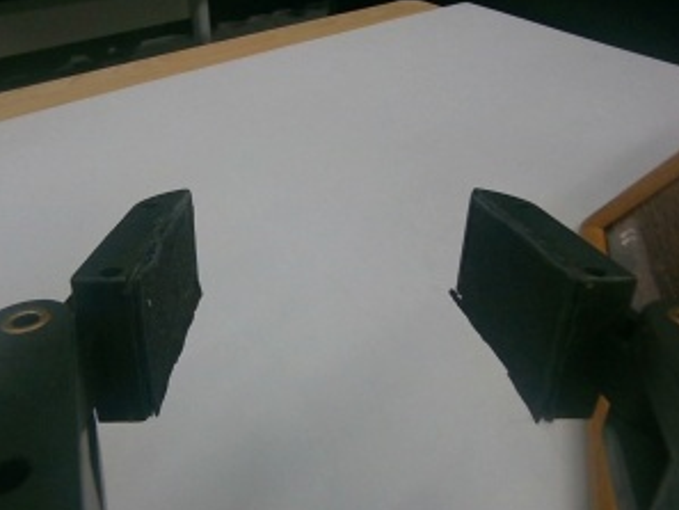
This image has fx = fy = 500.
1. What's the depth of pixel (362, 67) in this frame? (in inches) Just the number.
17.4
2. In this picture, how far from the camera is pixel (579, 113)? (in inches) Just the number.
16.0
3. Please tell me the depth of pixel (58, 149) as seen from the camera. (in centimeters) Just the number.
30.4
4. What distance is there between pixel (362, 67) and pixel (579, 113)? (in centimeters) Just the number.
18.2
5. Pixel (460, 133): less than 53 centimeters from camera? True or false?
true
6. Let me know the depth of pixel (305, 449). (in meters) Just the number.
0.176
